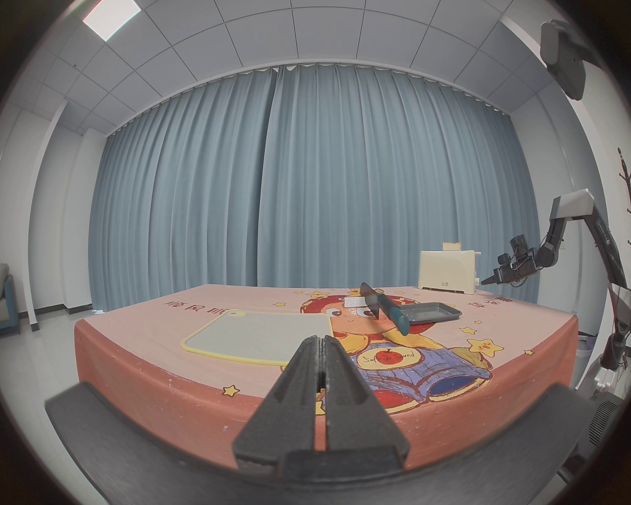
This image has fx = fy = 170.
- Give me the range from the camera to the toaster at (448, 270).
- 0.54 meters.
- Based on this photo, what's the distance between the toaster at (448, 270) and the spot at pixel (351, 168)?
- 0.98 meters.
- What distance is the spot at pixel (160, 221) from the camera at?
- 1.24 meters.
